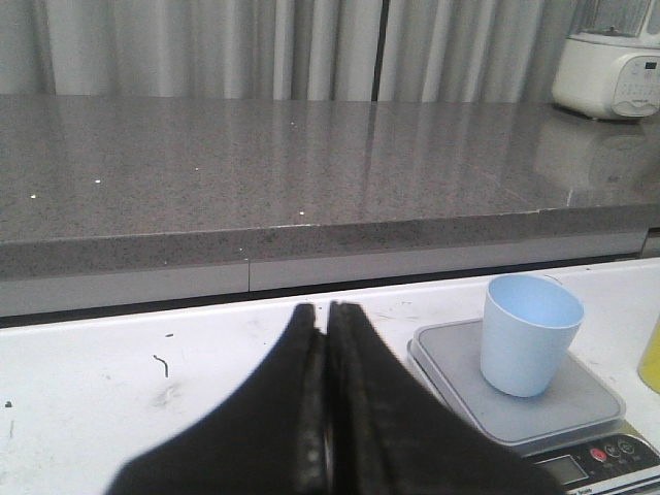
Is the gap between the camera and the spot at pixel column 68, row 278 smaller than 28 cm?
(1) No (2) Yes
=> 1
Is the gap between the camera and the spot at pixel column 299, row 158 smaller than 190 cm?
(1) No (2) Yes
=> 2
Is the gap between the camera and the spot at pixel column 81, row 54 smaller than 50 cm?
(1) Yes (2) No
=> 2
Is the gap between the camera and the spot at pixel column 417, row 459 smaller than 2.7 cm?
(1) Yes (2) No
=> 2
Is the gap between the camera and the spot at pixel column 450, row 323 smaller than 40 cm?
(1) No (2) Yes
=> 1
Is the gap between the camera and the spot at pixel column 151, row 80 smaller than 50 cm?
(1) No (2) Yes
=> 1
